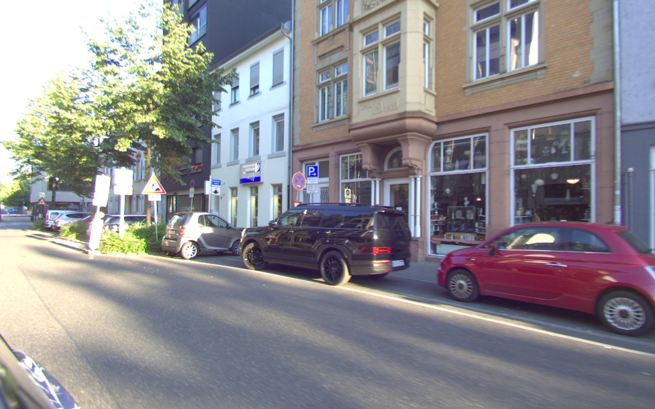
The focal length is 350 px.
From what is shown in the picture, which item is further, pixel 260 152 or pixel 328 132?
pixel 260 152

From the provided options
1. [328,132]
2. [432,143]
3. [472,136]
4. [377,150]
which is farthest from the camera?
[328,132]

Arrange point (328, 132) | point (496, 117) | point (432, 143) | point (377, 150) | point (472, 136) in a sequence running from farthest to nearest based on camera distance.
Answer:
1. point (328, 132)
2. point (377, 150)
3. point (432, 143)
4. point (472, 136)
5. point (496, 117)

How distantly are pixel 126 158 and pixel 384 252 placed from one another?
21.8 m

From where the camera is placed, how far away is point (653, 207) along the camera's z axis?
25.1ft

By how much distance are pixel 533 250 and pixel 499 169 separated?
191 inches

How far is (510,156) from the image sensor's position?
32.1 feet

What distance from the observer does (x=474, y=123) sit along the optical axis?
1045cm

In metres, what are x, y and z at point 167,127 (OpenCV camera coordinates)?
(-6.86, -3.22, 15.04)

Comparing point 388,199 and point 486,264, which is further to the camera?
point 388,199

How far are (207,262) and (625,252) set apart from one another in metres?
9.79

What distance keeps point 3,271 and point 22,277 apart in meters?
1.56

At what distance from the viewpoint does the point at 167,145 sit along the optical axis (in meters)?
16.3

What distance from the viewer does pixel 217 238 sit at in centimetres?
1218

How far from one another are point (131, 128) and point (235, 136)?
6989 millimetres

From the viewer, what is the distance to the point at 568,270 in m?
5.19

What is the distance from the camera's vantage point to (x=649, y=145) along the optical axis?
772 centimetres

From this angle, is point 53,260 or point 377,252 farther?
point 53,260

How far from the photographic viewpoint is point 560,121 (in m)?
9.03

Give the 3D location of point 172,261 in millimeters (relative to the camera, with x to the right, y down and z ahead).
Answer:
(-4839, 1741, 10944)

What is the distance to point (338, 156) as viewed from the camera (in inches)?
572

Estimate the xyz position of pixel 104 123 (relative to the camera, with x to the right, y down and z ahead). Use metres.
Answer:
(-9.44, -3.34, 14.79)

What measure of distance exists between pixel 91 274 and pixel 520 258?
9.02 metres
